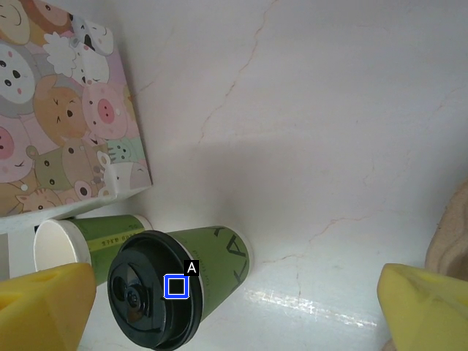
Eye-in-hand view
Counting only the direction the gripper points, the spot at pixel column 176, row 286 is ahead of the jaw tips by 69 mm.
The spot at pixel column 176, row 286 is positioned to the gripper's left.
